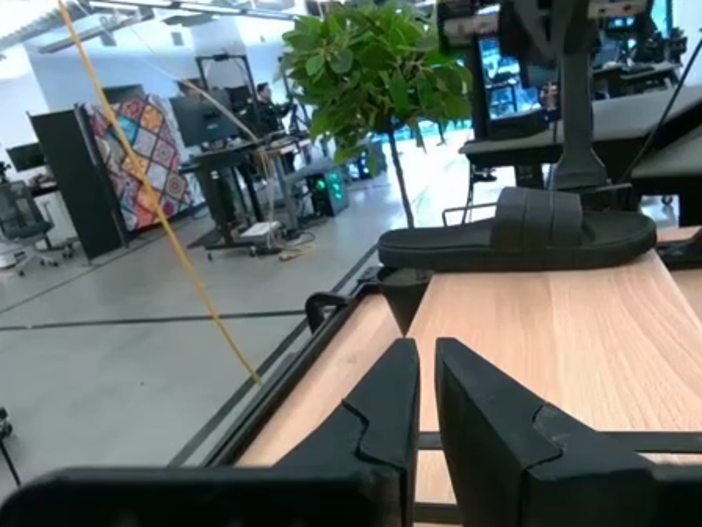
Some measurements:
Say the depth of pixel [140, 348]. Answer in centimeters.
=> About 332.2 cm from the camera.
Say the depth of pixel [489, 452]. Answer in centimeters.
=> About 7.0 cm from the camera.
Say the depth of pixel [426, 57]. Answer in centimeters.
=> About 53.1 cm from the camera.
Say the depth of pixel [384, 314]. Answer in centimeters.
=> About 78.1 cm from the camera.
